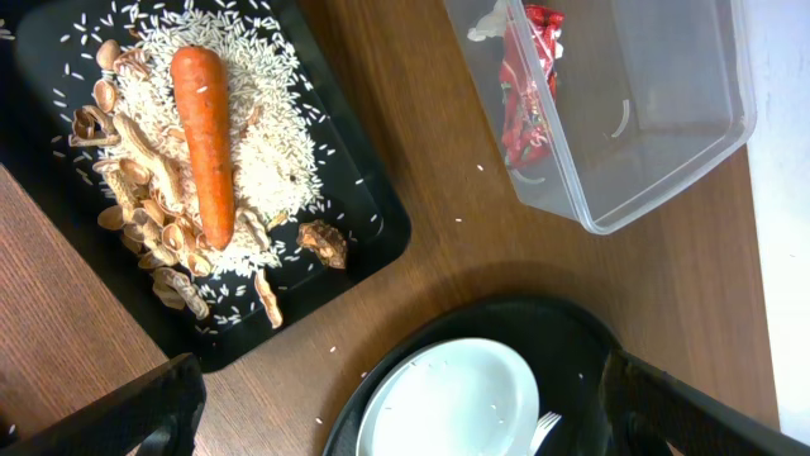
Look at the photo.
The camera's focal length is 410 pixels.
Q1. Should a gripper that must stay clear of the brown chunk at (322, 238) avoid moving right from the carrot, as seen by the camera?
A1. yes

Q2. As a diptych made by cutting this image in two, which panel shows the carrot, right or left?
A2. left

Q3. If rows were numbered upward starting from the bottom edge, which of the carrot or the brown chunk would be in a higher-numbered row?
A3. the carrot

